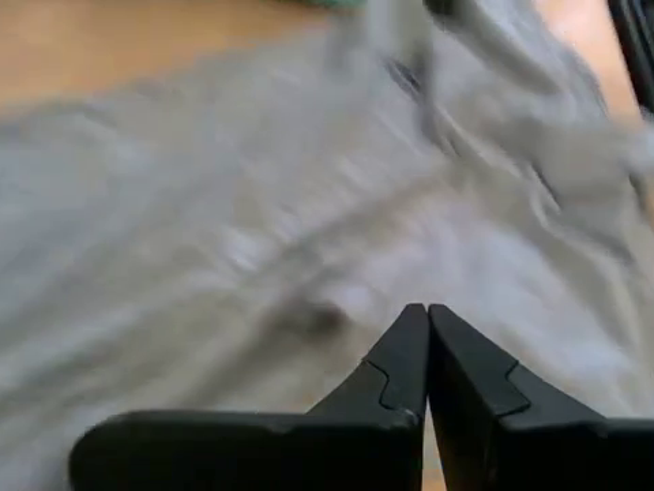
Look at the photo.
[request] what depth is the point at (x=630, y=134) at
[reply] 25.9 cm
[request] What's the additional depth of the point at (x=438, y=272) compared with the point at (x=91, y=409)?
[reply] 4.4 cm
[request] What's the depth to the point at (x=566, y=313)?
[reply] 22.4 cm
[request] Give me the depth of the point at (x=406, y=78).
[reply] 31.5 cm
